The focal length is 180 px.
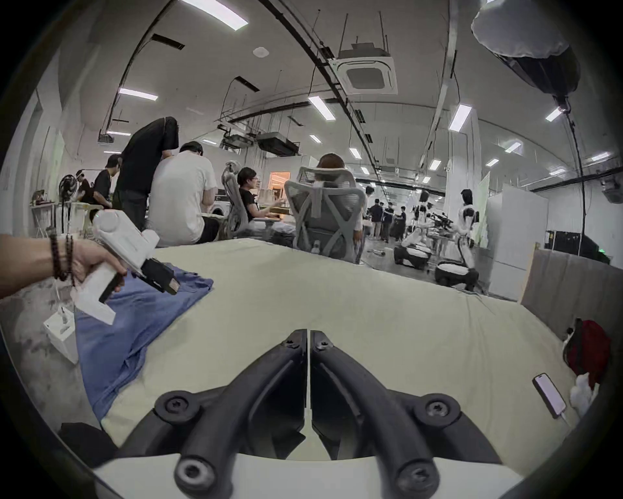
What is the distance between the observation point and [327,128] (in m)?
6.399

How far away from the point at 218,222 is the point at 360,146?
718.0 centimetres

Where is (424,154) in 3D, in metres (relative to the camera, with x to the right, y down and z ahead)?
(4.374, -3.696, 5.694)

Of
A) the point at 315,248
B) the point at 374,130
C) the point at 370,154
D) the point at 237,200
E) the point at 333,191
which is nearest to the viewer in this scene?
the point at 333,191

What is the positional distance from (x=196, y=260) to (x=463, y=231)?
3.016 metres

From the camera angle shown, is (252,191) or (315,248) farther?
(252,191)

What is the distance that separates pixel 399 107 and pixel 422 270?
5.399 meters

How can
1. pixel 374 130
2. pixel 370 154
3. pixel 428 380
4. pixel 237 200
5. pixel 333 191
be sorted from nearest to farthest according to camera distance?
pixel 428 380
pixel 333 191
pixel 237 200
pixel 374 130
pixel 370 154

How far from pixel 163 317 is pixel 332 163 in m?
1.070

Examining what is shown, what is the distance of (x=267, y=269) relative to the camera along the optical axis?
76.3cm

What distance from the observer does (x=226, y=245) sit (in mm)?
1053

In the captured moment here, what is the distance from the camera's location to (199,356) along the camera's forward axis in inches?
9.81

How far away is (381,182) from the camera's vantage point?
7.114 metres

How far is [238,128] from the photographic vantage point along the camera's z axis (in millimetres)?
5679

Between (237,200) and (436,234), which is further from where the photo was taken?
(436,234)

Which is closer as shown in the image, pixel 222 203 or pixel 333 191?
pixel 333 191

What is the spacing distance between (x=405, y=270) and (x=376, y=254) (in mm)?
1104

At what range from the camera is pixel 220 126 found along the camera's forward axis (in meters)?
5.523

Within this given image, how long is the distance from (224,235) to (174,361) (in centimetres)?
162.6

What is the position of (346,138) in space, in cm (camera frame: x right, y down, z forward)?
(142.3, -452.2, 659.7)

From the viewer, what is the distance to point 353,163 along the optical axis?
738.2 cm

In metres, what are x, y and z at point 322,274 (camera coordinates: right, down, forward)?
(0.049, 0.107, 0.805)

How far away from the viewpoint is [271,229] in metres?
1.597
